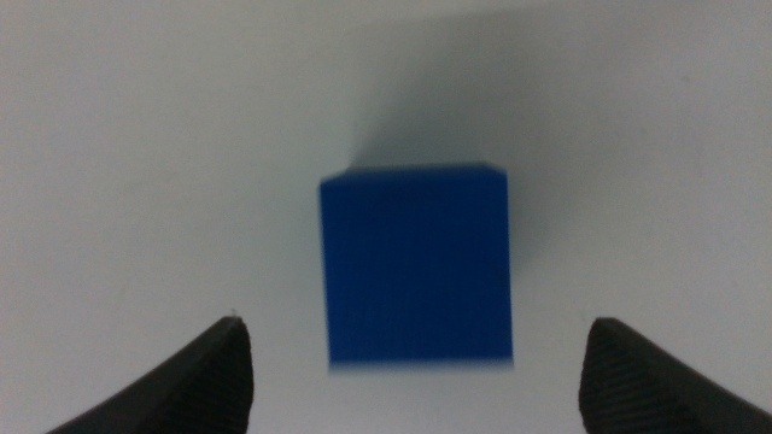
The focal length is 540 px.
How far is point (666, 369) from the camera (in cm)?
9.3
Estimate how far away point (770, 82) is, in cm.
18.1
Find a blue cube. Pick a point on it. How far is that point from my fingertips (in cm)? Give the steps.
Where the fingertips would meet: at (416, 361), depth ≈ 11.9 cm
Blue cube: at (416, 224), depth ≈ 14.0 cm
Forward = object depth - fingertip depth = 14.0 - 11.9 = 2.1 cm
Right of the fingertips ≈ 0.1 cm
Down from the fingertips ≈ -2.9 cm
Straight-line distance = √(forward² + right² + down²) = √(2.1² + 0.1² + (-2.9)²) = 3.6 cm
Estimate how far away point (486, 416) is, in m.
0.208
